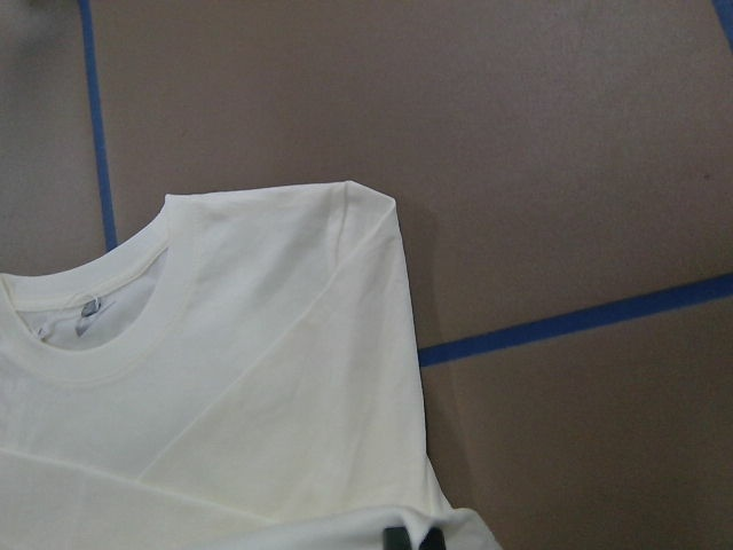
Prompt: please estimate depth for pixel (274, 182)
Use centimetres. Tell me briefly.
Response: 34.1 cm, roughly.

Prompt: Is pixel (154, 199) nearer to the camera than pixel (514, 369), or the other way round? Tell me briefly.
Response: Should be pixel (514, 369).

Prompt: If I drew a straight line from pixel (514, 369) to pixel (274, 182), how long would it be? Use centimetres. Answer in a sentence.
Response: The distance is about 18.6 cm.

Prompt: Looking at this photo, what's the depth of pixel (515, 243)? Use centimetres. Tell me briefly.
Response: Around 28.3 cm.

Prompt: What depth does the camera see pixel (648, 179) at? Use centimetres. Answer in a sentence.
Response: Its depth is about 26.5 cm.

Prompt: What's the depth of pixel (523, 352) in this frame? Use centimetres. Tell me briefly.
Response: 27.4 cm, roughly.

Prompt: From where this photo was taken, how far away is pixel (435, 211)? Use centimetres. Tell me briefly.
Response: 30.1 cm, roughly.

